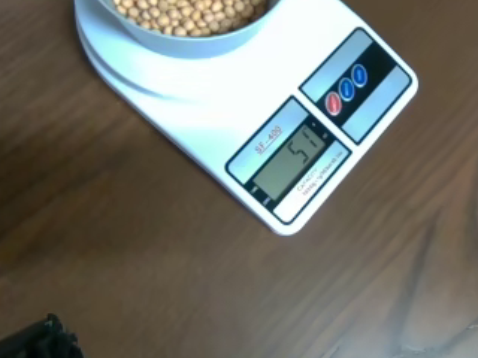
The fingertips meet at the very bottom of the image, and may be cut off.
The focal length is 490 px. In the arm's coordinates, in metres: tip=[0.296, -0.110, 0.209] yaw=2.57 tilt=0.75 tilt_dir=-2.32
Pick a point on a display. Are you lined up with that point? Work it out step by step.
Display: at (298, 152)
Going straight down, the gripper lands at: (248, 330)
Error right in the picture ≈ 0.026 m
Error up in the picture ≈ 0.112 m
Picture right, in the arm's axes = (cos(yaw), sin(yaw)) = (cos(2.57), sin(2.57)) = (-0.841, 0.541)
Picture up, in the arm's axes = (-sin(yaw), cos(yaw)) = (-0.541, -0.841)
Move = error right * picture right + error up * picture up = 0.026 * (-0.841, 0.541) + 0.112 * (-0.541, -0.841) = (-0.082, -0.080) m
Target = tip + move = (0.296, -0.110) + (-0.082, -0.080) = (0.214, -0.190) m
Length of the move = sqrt((-0.082)^2 + (-0.080)^2) = 0.115 m
Lined up (within 0.02 m)? 0.115 >= 0.02, so no
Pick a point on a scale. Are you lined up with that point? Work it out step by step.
Scale: at (278, 109)
Going straight down, the gripper lands at: (248, 330)
Error right in the picture ≈ 0.012 m
Error up in the picture ≈ 0.137 m
Picture right, in the arm's axes = (cos(yaw), sin(yaw)) = (cos(2.57), sin(2.57)) = (-0.841, 0.541)
Picture up, in the arm's axes = (-sin(yaw), cos(yaw)) = (-0.541, -0.841)
Move = error right * picture right + error up * picture up = 0.012 * (-0.841, 0.541) + 0.137 * (-0.541, -0.841) = (-0.084, -0.109) m
Target = tip + move = (0.296, -0.110) + (-0.084, -0.109) = (0.212, -0.219) m
Length of the move = sqrt((-0.084)^2 + (-0.109)^2) = 0.138 m
Lined up (within 0.02 m)? 0.138 >= 0.02, so no
